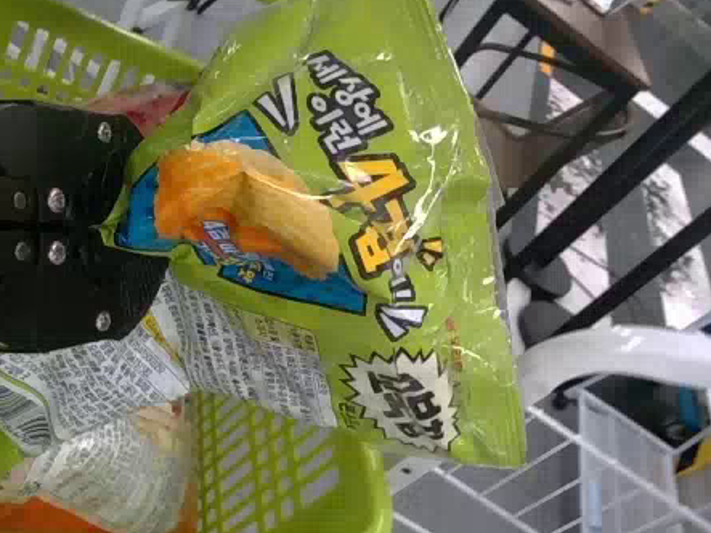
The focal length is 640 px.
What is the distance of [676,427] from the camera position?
2114 millimetres

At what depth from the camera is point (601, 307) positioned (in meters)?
2.022

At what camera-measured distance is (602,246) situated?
2.888 meters

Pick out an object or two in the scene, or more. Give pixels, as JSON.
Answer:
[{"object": "green bag", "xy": [341, 228]}]

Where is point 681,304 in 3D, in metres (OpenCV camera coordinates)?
(1.555, 0.181, 2.972)

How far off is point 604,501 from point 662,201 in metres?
2.459

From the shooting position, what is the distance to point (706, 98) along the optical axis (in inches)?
64.74

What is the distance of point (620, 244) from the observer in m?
2.998

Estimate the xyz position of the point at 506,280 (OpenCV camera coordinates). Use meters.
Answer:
(0.517, 0.045, 2.162)

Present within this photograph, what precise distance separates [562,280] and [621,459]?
74.8 centimetres

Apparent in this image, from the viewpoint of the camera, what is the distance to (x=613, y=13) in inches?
56.56

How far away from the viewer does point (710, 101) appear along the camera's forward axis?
1.689 m

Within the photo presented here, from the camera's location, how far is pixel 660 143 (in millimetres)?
1772
